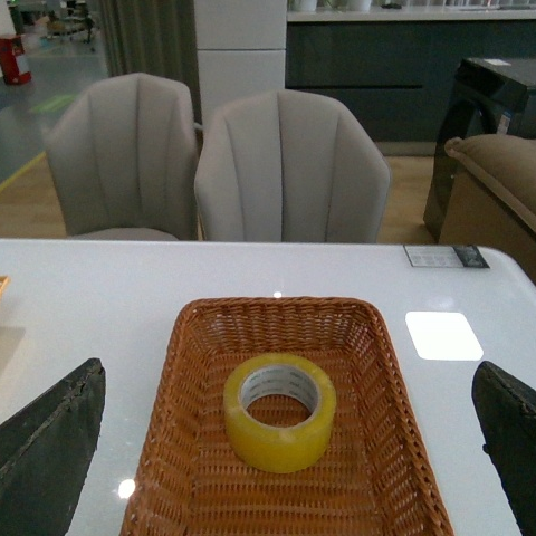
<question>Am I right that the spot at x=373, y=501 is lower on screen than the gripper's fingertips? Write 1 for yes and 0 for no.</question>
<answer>1</answer>
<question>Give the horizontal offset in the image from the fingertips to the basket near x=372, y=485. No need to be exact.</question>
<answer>10 cm to the right</answer>
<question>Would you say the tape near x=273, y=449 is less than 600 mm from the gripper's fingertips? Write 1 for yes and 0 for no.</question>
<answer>1</answer>
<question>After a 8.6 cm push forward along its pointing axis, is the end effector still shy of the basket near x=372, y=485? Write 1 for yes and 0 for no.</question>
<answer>1</answer>
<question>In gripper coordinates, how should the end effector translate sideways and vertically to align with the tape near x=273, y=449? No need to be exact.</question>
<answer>1 cm to the right / 27 cm down</answer>
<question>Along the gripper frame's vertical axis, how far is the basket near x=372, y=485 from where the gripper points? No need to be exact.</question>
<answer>31 cm down</answer>
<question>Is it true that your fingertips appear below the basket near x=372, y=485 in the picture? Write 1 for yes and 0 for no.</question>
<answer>0</answer>
